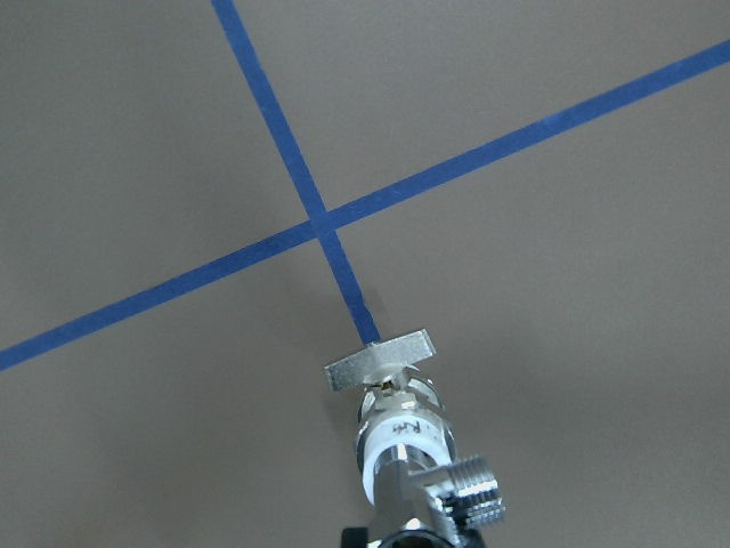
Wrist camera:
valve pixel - (394, 400)
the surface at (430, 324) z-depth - 27.8 cm.
